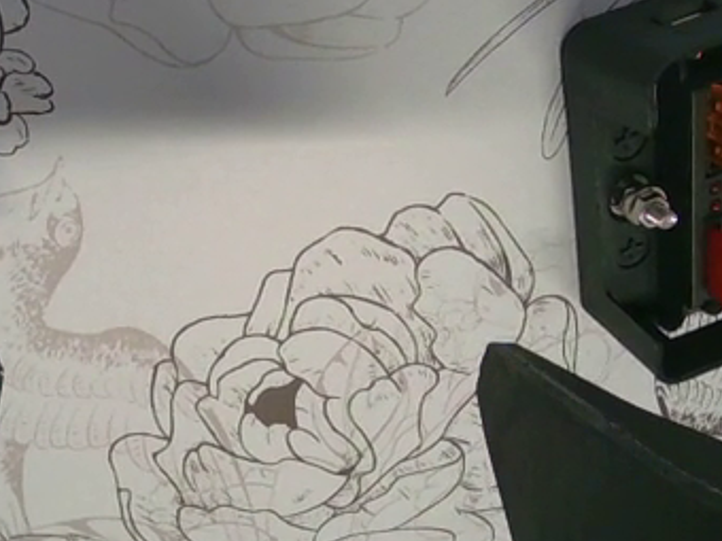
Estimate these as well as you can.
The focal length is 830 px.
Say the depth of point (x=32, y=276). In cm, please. 17.8
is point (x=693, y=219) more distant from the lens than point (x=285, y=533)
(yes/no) no
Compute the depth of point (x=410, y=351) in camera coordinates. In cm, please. 22.5
